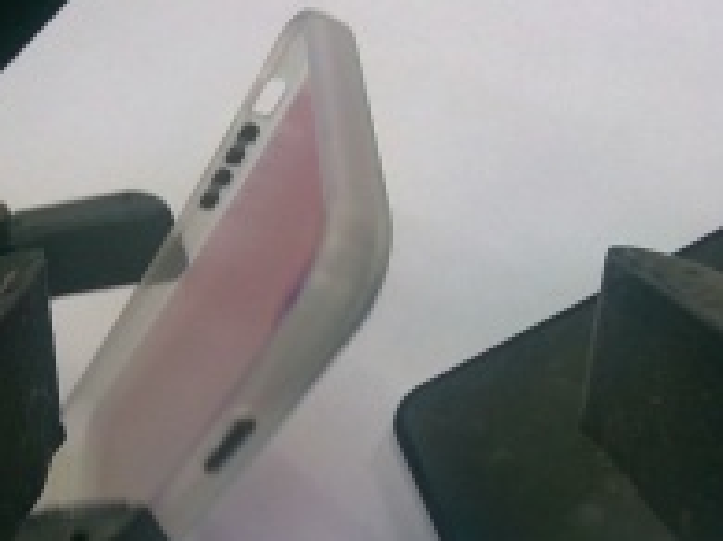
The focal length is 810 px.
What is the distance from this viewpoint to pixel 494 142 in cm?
29.2

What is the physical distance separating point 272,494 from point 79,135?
24.9 centimetres

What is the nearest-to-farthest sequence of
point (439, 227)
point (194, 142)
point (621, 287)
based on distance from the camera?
point (621, 287) → point (439, 227) → point (194, 142)

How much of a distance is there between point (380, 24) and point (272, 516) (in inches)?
8.62

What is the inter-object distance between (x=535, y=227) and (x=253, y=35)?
0.647 feet

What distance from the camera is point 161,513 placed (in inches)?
5.28

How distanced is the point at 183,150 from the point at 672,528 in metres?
0.31

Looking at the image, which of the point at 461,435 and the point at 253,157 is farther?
the point at 461,435

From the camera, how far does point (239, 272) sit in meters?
0.15

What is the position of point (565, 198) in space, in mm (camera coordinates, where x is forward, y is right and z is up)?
(267, 64, 22)

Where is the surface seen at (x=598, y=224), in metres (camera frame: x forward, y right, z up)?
(0.256, 0.071, 0.014)

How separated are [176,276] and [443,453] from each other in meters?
0.09

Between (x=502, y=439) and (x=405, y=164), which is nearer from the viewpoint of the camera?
(x=502, y=439)

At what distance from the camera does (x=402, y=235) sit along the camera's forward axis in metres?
0.28

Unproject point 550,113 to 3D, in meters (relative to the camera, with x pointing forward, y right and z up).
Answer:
(0.289, 0.064, 0.054)

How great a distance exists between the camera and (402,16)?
35.5 cm

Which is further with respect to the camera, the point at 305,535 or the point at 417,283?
the point at 417,283

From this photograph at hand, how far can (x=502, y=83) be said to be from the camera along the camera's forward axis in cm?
30.7

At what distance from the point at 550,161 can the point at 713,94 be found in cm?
5.1

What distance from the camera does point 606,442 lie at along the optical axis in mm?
108

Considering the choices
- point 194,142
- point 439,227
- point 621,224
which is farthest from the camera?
point 194,142

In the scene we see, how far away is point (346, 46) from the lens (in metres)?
0.14

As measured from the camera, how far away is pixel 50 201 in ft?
1.28
